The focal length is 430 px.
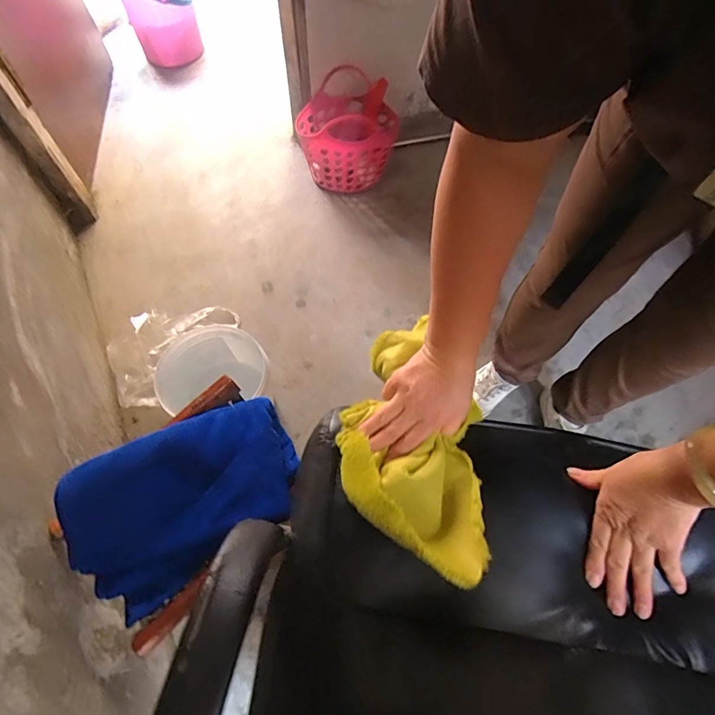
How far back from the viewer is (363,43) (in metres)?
1.27

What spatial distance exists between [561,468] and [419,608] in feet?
0.74

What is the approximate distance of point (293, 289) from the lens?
1.16 meters

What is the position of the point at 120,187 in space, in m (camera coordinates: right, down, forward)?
(-0.763, -0.548, 1.384)

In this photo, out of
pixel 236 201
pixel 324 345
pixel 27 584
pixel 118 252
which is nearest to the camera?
pixel 27 584

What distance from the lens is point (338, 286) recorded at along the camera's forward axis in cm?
118.0

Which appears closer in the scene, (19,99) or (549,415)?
(549,415)

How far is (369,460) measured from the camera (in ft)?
1.45

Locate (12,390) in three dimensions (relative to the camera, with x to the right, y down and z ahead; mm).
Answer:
(-511, 49, 637)

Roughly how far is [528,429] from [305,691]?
36.5 centimetres

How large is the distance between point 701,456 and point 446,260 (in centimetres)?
28.0

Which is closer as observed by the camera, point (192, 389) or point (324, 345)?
point (192, 389)

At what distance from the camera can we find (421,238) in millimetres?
1264

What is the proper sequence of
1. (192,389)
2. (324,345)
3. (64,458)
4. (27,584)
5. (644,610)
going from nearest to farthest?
(644,610) < (27,584) < (64,458) < (192,389) < (324,345)

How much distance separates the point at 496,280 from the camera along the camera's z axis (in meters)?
0.42

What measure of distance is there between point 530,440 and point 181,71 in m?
2.13

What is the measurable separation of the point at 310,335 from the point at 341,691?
2.635 ft

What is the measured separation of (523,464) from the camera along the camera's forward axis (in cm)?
50.7

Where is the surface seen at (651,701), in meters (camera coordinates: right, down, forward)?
(0.275, 0.322, 0.403)

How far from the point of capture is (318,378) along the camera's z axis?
103.4 centimetres

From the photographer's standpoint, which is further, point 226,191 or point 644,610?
point 226,191

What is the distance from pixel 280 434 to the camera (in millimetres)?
650

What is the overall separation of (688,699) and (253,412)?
1.888 feet
